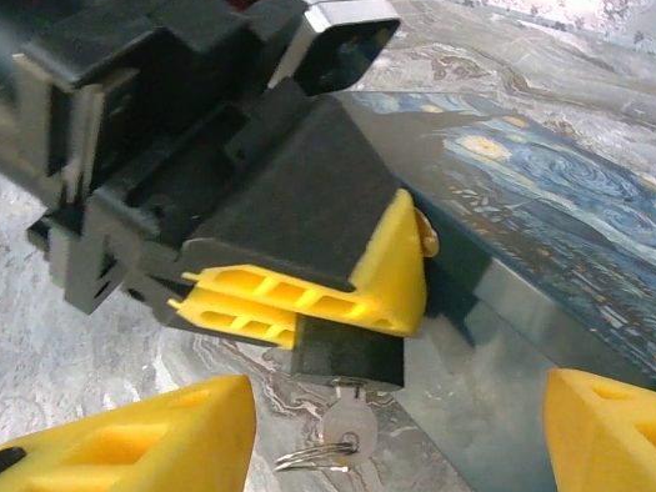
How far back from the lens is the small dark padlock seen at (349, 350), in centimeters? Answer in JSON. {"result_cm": 12.9}
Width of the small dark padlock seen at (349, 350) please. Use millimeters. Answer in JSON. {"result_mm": 13}
